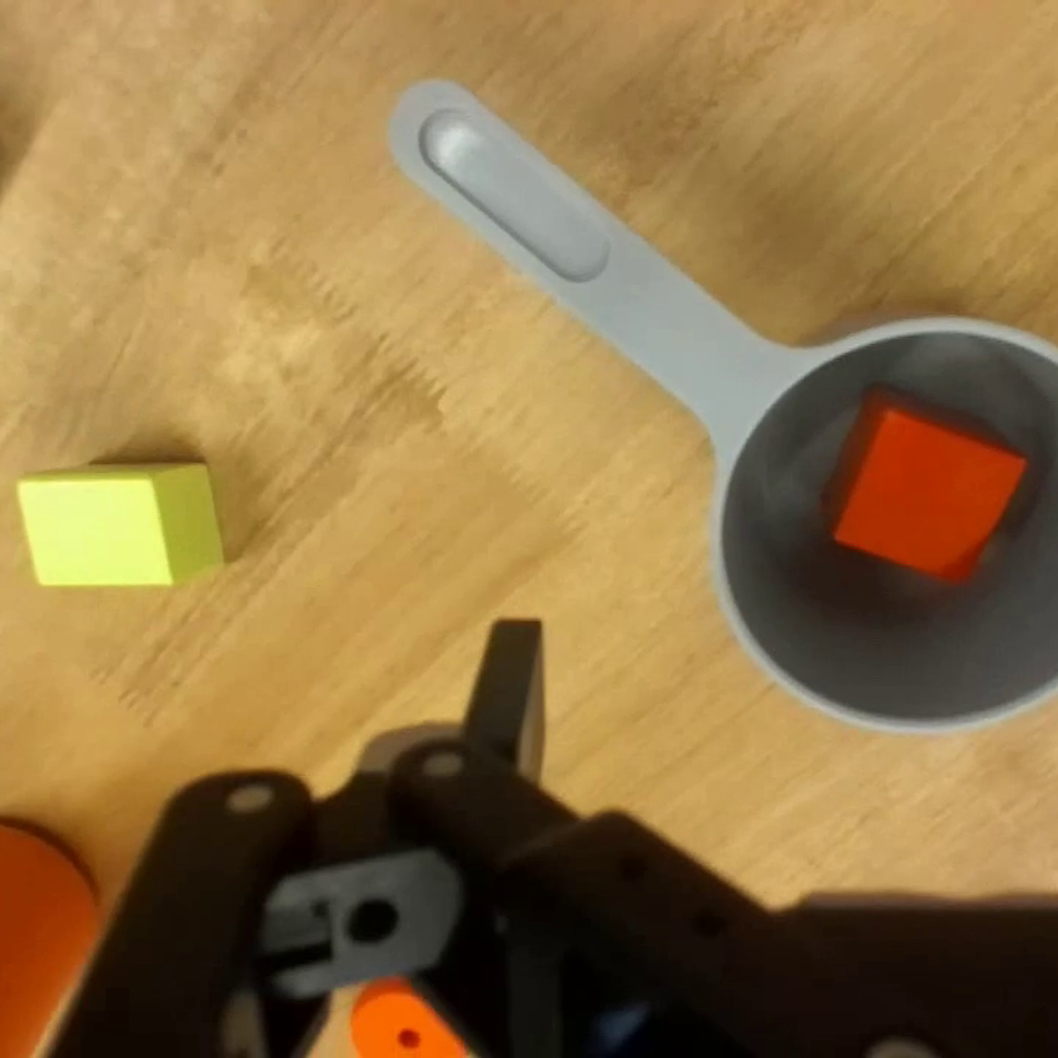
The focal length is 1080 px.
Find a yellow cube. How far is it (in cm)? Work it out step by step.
Position in the image: (116, 519)
Endpoints: (118, 465), (122, 584)
Apparent span = √((122 − 118)² + (584 − 465)²) = 119 px
Real span ≈ 2.9 cm
Depth = focal length × real span / apparent span = 1080 × 2.9 / 119 = 26.3 cm
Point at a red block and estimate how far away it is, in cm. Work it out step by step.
Position in the image: (926, 479)
Endpoints: (887, 560), (949, 425)
Apparent span = √((949 − 887)² + (560 − 425)²) = 149 px
Real span ≈ 3.2 cm
Depth = focal length × real span / apparent span = 1080 × 3.2 / 149 = 23.2 cm
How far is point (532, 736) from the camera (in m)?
0.138
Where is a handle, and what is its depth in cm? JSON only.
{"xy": [639, 281], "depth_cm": 19.9}
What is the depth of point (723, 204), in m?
0.249
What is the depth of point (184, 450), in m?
0.280
